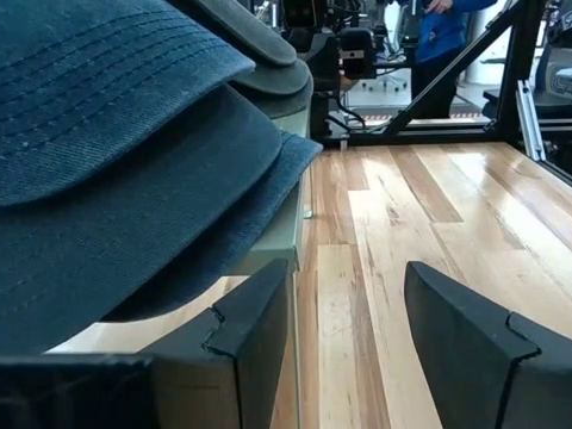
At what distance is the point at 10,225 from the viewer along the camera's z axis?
0.431 feet

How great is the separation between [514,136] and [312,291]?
56.9 centimetres

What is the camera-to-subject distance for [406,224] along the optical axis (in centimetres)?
43.2

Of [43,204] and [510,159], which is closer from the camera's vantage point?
[43,204]

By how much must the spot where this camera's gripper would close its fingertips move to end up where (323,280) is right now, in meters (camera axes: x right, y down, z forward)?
(0.017, 0.041, 0.248)

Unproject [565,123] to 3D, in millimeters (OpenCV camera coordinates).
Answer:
(537, -175, 696)

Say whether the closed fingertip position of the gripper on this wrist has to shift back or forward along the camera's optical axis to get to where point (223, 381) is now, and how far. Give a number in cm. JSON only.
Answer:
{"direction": "back", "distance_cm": 5.9}

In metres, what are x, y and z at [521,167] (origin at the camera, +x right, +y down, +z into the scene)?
(0.351, -0.070, 0.546)

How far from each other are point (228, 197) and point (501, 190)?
465 mm

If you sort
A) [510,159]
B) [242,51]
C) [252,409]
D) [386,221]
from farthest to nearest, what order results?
[510,159] > [386,221] > [242,51] > [252,409]

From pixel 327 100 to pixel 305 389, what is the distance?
53.9cm

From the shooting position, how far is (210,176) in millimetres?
141

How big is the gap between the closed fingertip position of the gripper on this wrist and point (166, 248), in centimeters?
6.2

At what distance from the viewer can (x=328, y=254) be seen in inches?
15.41

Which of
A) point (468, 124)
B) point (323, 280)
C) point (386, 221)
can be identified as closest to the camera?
point (323, 280)

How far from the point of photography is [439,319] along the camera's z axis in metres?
0.08

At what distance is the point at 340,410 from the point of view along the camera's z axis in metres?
0.24

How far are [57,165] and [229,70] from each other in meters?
0.07

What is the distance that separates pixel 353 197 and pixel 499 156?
0.914 ft

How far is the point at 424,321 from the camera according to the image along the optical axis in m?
0.09

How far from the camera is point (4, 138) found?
128 mm

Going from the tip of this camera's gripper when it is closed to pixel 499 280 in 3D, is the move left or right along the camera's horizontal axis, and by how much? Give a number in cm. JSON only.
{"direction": "right", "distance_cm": 17.7}

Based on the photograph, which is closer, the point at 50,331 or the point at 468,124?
the point at 50,331

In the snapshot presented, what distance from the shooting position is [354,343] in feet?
0.95

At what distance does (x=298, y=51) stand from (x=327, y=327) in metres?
0.38

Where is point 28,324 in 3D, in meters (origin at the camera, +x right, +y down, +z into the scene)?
(-0.079, 0.034, 0.124)
